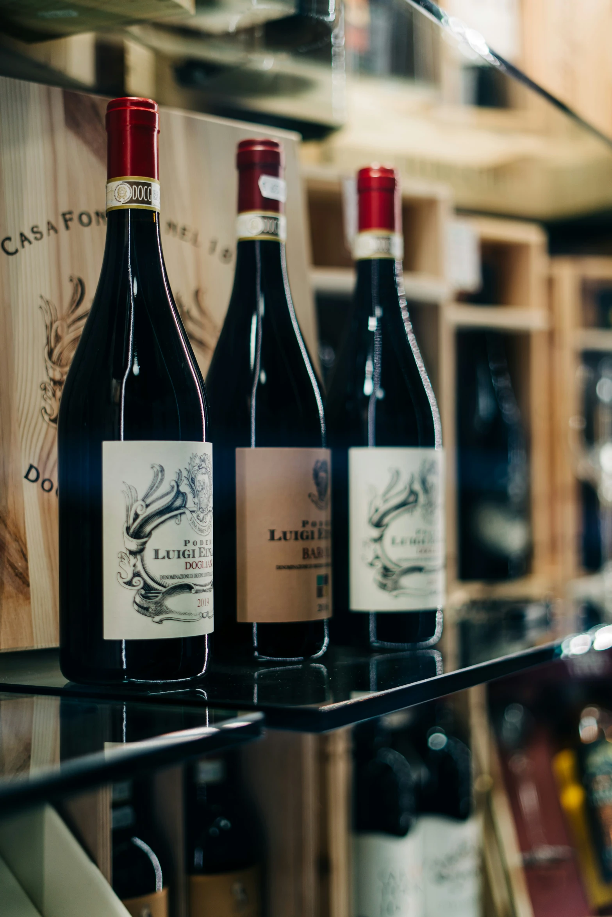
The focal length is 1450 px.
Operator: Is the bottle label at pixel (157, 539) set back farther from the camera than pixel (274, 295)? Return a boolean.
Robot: False
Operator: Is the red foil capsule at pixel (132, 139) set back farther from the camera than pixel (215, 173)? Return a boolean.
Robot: False
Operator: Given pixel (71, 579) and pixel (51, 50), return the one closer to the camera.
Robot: pixel (71, 579)
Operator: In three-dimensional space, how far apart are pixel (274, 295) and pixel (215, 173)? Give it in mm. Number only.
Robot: 112
